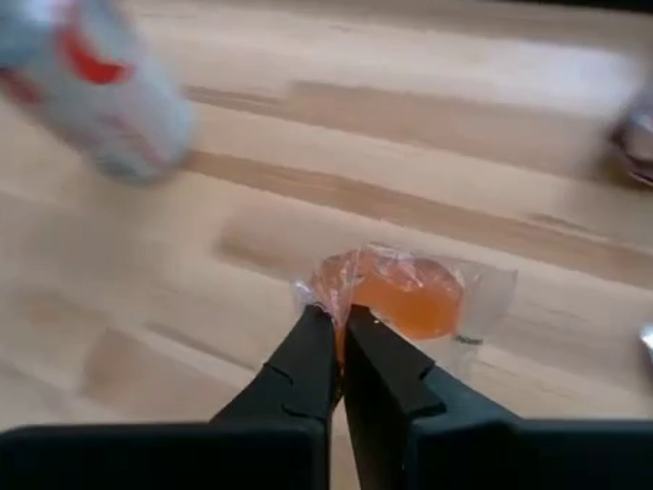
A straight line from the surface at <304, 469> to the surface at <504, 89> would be 0.25m long.
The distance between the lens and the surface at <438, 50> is 0.26m.
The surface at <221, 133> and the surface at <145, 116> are 0.05m apart.
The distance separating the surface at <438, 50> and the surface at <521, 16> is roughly 0.05m.
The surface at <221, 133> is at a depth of 0.27m.
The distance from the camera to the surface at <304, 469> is 0.04m.
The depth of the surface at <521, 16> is 0.26m.
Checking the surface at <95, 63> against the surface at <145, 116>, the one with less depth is the surface at <95, 63>.
